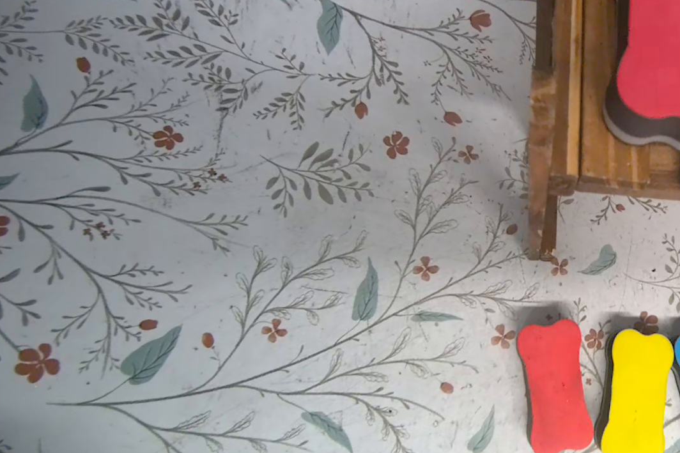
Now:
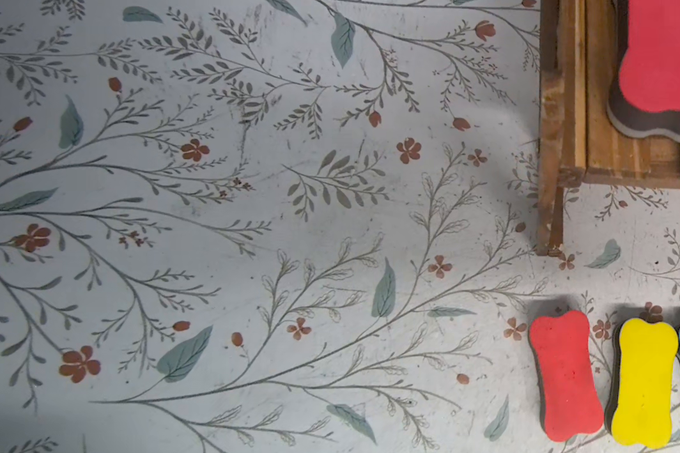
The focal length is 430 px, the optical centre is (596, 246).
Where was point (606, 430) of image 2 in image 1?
[595, 446]
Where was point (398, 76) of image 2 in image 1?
[387, 65]
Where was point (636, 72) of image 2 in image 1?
[637, 73]
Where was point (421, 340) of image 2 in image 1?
[404, 345]
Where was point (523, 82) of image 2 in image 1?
[518, 76]
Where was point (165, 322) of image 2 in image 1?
[131, 320]
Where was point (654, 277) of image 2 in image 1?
[650, 285]
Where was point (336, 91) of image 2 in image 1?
[320, 80]
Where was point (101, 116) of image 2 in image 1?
[68, 98]
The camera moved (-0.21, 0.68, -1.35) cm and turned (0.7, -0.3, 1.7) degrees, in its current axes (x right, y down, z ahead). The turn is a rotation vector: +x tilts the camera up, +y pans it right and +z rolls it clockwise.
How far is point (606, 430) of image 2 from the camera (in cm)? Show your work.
In image 1: (595, 446)
Lens distortion: small, but non-square pixels can throw off triangulation
Depth by eye ≈ 27.5 cm
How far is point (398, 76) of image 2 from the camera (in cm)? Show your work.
In image 1: (387, 65)
Lens distortion: small, but non-square pixels can throw off triangulation
Depth by eye ≈ 30.4 cm
